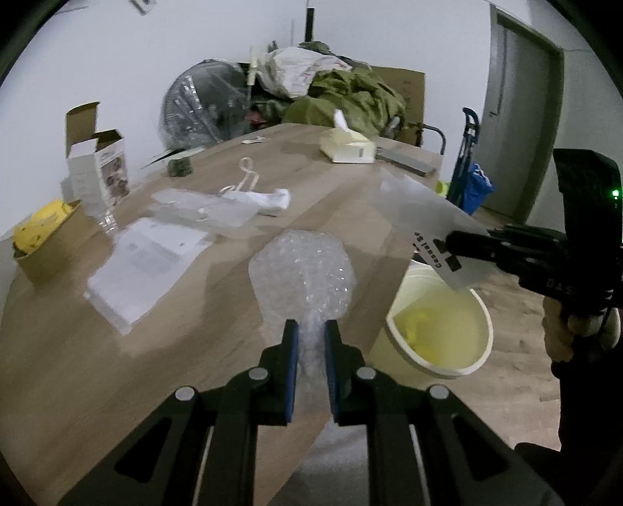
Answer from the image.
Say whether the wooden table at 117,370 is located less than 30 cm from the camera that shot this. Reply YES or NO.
YES

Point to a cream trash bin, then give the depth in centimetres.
444,323, 45 cm

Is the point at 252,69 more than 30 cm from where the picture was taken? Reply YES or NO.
YES

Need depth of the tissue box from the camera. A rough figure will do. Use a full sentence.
Seen from the camera, the tissue box lies at a depth of 44 cm.

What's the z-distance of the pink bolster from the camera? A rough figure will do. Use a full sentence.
I can't see the pink bolster here.

